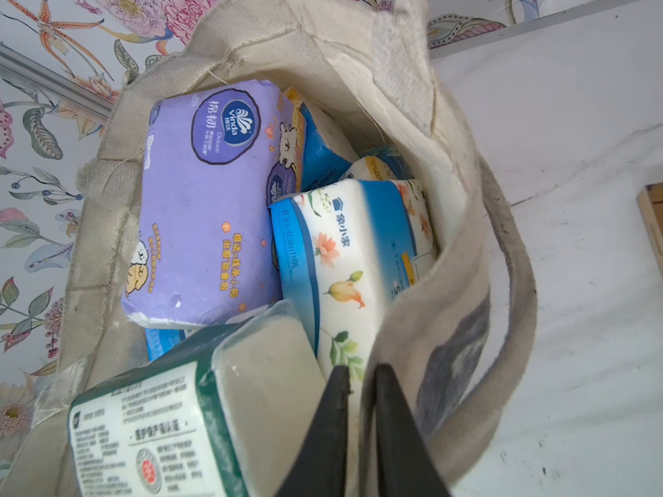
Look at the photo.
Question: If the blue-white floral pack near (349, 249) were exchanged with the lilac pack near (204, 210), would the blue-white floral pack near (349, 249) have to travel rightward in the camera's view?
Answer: no

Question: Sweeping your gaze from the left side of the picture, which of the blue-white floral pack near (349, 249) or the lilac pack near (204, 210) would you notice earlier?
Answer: the lilac pack

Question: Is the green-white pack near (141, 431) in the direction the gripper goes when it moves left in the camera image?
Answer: yes

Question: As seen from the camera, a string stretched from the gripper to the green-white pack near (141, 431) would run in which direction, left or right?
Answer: left

